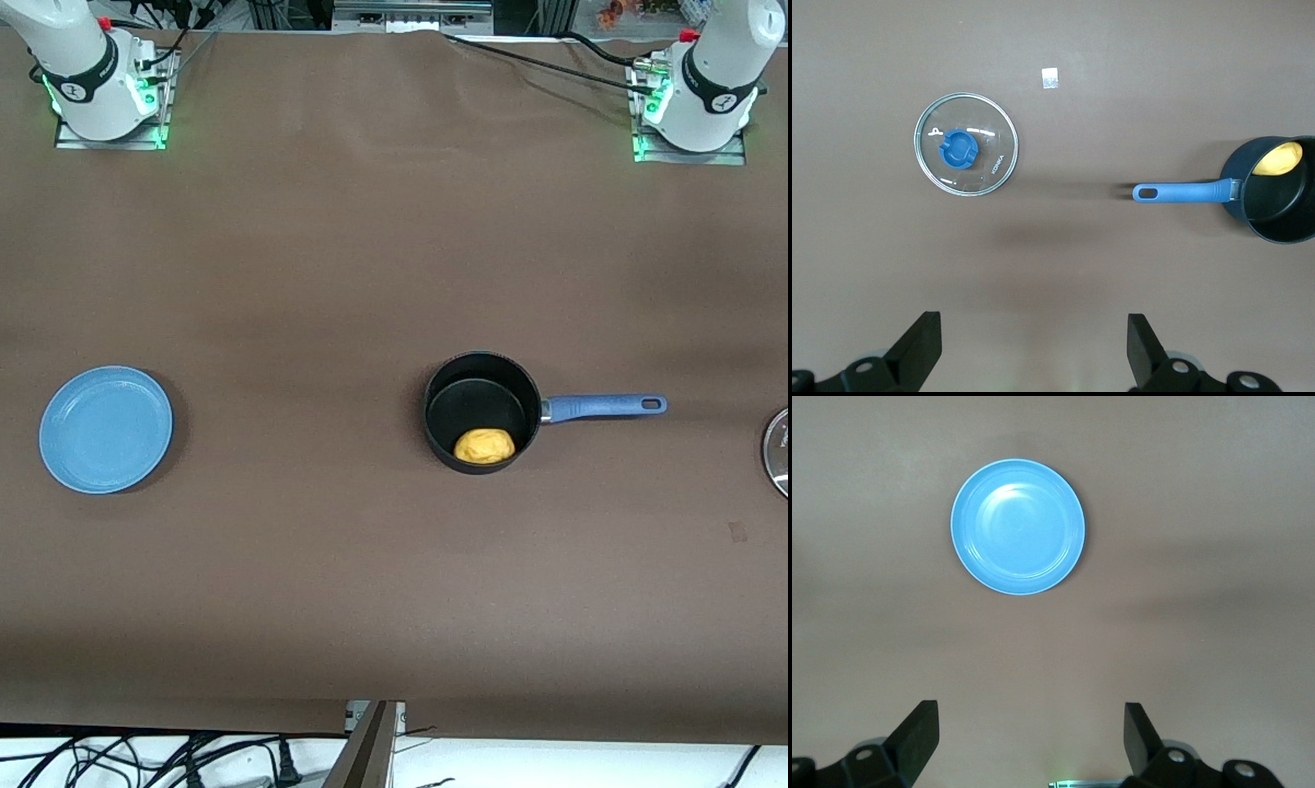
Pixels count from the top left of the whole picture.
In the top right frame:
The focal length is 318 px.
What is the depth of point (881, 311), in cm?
61.3
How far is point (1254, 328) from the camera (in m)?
0.634
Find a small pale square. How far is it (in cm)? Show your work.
Position in the image: (1051, 78)
Edges: (1050, 68), (1050, 88)
Size in pixels = 88 - 68 = 20 px
Physical size: about 3.2 cm
Distance from the camera = focal length * physical size / size in pixels = 318 * 3.2 / 20 = 50.9 cm
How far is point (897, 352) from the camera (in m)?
0.115
